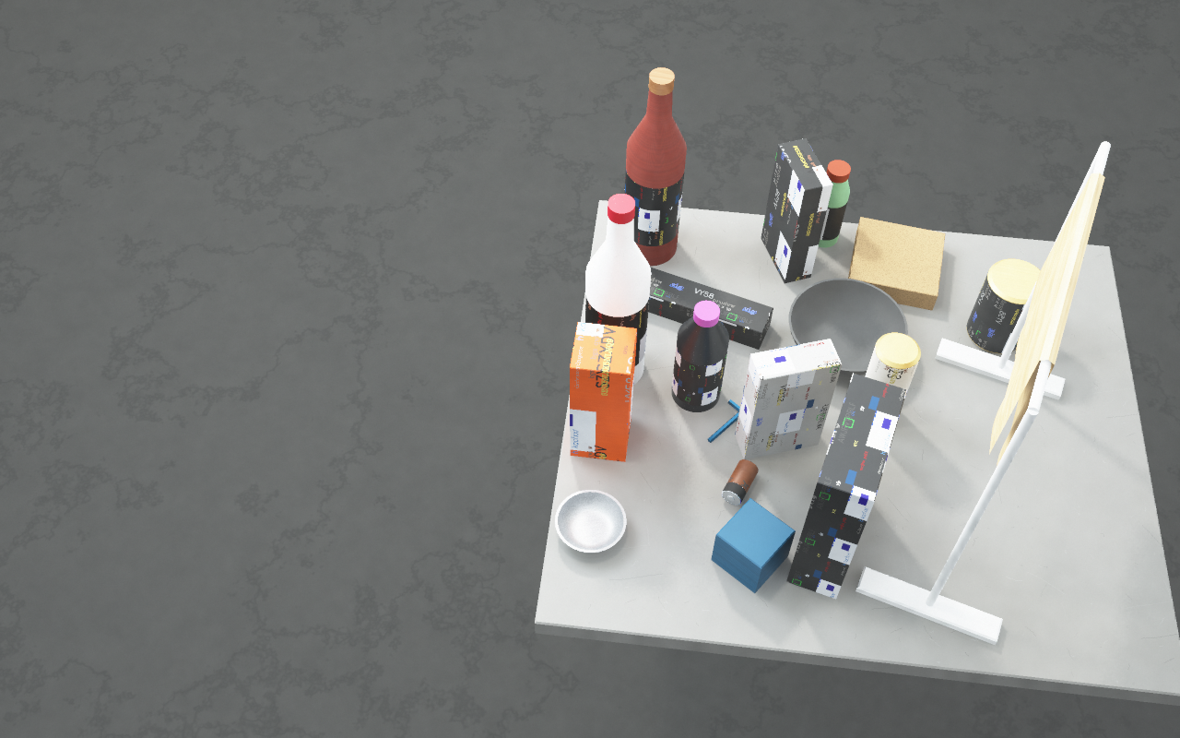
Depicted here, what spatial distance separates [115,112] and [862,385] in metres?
2.17

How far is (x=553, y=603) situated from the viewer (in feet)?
4.54

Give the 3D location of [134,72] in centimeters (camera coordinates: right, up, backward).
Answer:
(-108.7, 70.7, -292.3)

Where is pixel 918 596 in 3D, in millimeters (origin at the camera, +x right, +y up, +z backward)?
(370, -256, -1381)

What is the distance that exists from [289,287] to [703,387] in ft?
4.28

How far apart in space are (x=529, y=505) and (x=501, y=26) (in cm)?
136.2

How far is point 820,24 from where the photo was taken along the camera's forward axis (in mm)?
3052

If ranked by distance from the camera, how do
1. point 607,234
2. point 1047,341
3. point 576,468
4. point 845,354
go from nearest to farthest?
point 1047,341, point 607,234, point 576,468, point 845,354

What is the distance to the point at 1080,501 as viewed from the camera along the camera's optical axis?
1.47 m

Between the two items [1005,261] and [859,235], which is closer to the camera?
[1005,261]

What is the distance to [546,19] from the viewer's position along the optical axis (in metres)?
3.05

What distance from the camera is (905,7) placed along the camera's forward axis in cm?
309.4

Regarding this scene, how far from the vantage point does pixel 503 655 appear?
2068 millimetres

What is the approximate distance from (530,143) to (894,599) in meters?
1.68

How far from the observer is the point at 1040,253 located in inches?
66.99

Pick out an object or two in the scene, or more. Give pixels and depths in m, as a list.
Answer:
- can (1001, 303): 1.523 m

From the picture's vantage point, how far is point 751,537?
4.477 ft

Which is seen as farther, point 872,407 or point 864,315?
point 864,315
